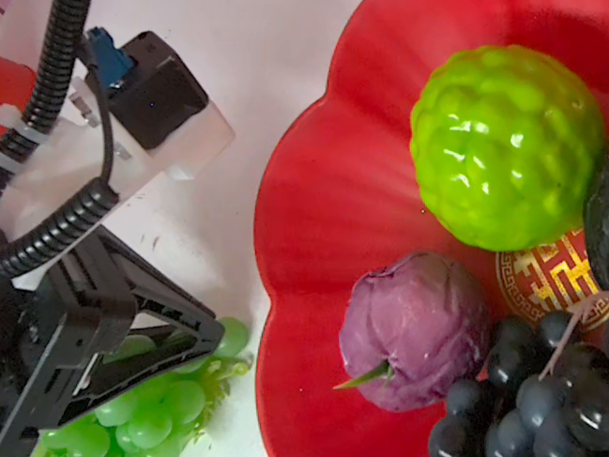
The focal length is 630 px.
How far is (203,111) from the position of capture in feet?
0.89

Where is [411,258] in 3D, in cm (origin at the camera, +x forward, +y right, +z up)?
(25.6, 4.4, -1.1)

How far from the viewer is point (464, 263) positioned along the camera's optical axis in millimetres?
284

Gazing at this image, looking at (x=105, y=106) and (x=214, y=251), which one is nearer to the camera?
(x=105, y=106)

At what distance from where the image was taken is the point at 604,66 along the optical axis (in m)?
0.25

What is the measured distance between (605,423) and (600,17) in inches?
6.28

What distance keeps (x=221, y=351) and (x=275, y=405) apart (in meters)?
0.08

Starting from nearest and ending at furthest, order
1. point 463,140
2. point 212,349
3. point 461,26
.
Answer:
point 463,140 < point 461,26 < point 212,349

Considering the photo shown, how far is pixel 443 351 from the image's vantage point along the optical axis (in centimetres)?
23.4

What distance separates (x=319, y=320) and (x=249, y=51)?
0.18 meters

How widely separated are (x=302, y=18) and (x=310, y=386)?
20.3cm

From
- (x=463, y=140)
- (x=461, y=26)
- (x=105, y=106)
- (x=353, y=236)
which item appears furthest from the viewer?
(x=353, y=236)

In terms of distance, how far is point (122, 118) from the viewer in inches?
10.08

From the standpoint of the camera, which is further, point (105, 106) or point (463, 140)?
point (105, 106)

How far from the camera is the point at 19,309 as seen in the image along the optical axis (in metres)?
0.28

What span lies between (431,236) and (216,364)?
0.14 m

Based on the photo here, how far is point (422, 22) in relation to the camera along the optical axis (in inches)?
11.12

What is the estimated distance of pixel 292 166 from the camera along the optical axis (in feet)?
1.02

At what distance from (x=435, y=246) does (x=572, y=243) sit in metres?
0.07

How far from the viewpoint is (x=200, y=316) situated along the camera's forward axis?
338mm

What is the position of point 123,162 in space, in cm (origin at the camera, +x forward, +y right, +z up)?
(25.9, -6.2, 2.4)

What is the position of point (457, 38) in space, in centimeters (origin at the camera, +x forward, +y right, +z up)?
(27.9, 7.0, 8.2)

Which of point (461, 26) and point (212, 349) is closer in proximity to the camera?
point (461, 26)
